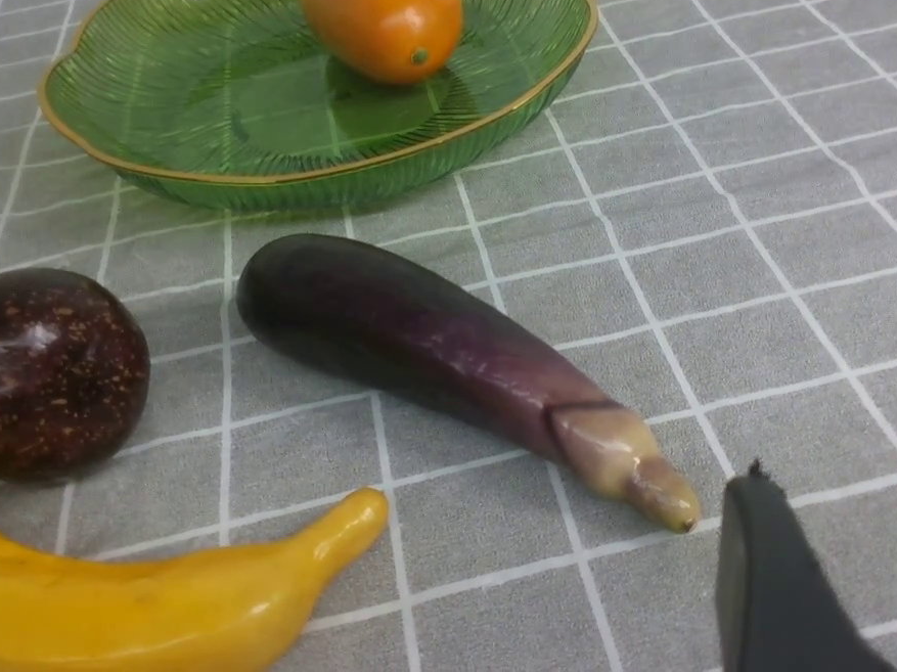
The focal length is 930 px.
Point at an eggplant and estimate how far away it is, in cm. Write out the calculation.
Position in the image: (347, 307)
Edge pixels: (459, 420), (506, 316)
Size in the image = sqrt((506 - 459)^2 + (420 - 316)^2) = 114 px
Physical size ≈ 3.4 cm
Depth = focal length * physical size / size in the image = 930 * 3.4 / 114 = 27.7 cm
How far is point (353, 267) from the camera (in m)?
0.290
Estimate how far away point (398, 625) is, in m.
0.240
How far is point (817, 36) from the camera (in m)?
0.431
